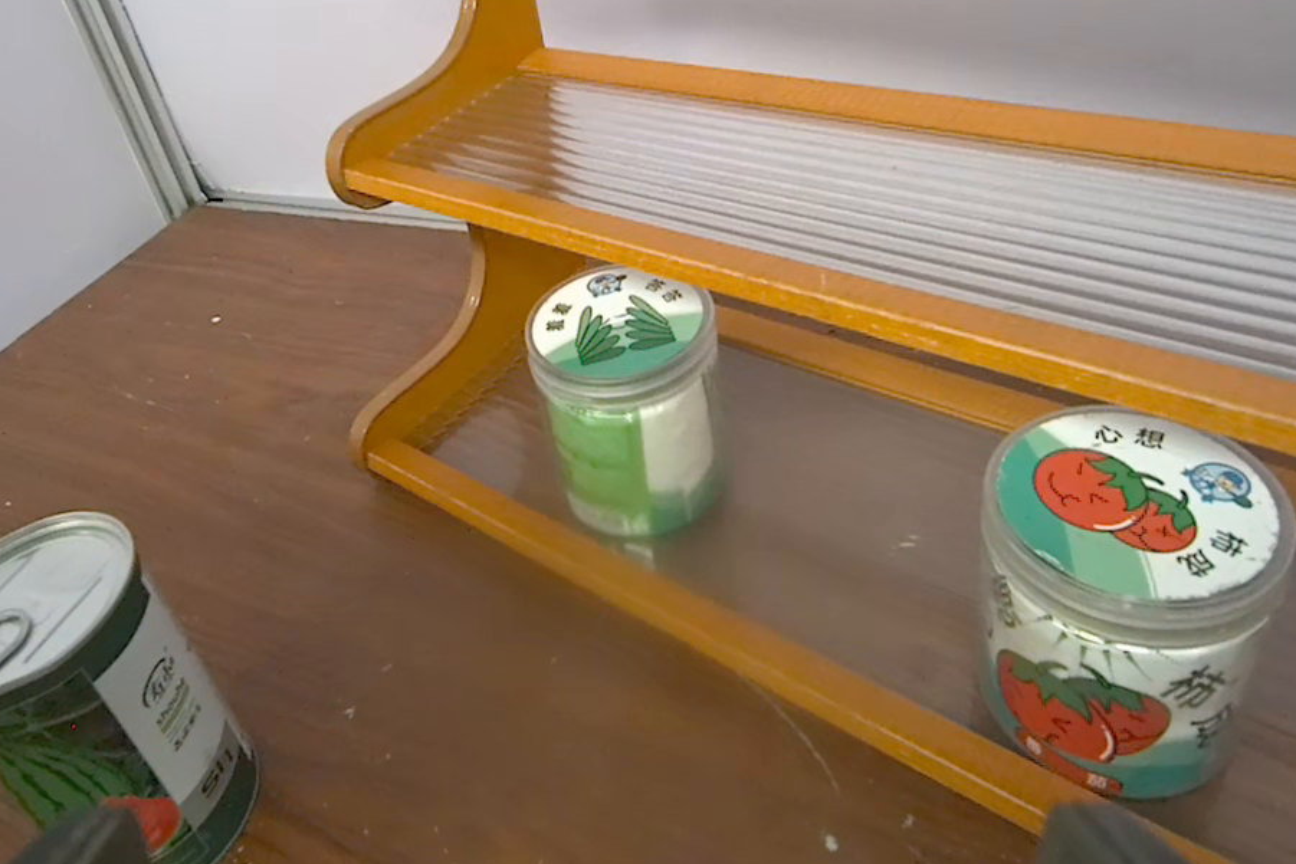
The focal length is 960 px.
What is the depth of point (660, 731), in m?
0.39
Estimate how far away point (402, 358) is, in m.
0.62
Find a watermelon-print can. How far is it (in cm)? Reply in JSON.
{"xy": [108, 723], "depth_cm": 32.3}
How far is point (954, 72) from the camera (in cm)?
52.2
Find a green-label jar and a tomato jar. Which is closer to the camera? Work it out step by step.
Green-label jar: at (626, 328), depth ≈ 41.3 cm
Tomato jar: at (1134, 519), depth ≈ 29.1 cm
Depths: 29.1 < 41.3
Closer to the camera: tomato jar
